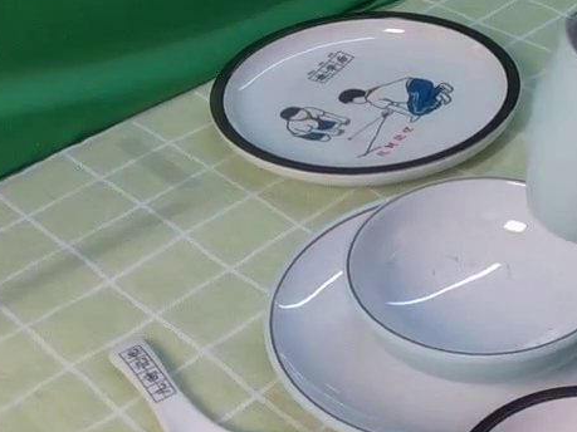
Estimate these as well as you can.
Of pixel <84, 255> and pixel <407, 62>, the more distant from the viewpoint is pixel <407, 62>.
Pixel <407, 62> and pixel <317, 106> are 74 mm apart.
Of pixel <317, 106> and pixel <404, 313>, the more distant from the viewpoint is pixel <317, 106>.
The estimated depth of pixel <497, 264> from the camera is 566 mm.
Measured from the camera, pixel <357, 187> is 642 mm away.
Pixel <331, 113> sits 699 mm from the camera.
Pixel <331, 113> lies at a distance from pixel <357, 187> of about 75 mm.
